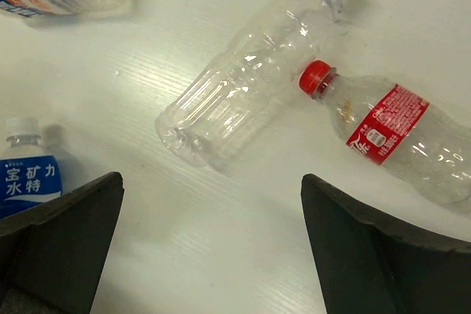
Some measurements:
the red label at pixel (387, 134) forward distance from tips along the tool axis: 68 mm
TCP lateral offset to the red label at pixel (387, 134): right by 125 mm
